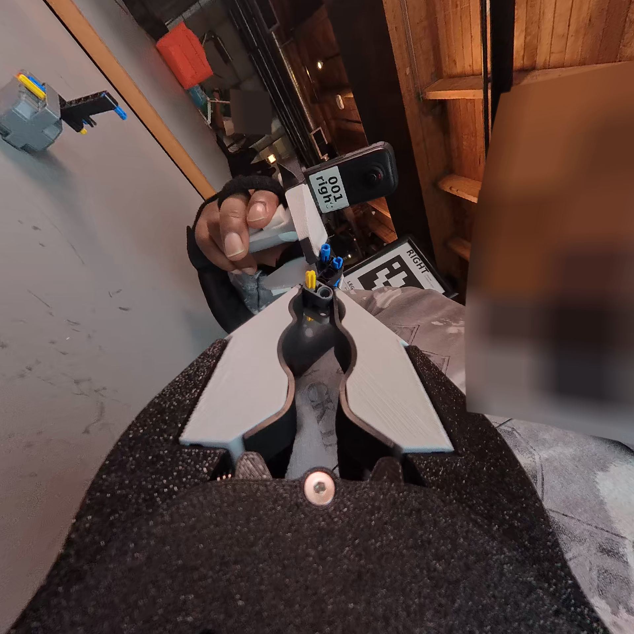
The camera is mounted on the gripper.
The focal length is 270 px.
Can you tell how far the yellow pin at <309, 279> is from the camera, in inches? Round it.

5 in.

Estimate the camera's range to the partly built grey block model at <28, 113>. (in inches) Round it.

7 in.

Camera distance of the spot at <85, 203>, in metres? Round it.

0.22 m.

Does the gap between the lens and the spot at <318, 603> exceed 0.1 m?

Nope.

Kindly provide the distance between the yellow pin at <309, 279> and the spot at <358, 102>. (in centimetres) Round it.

478 cm.

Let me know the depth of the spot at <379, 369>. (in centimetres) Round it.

8 cm.

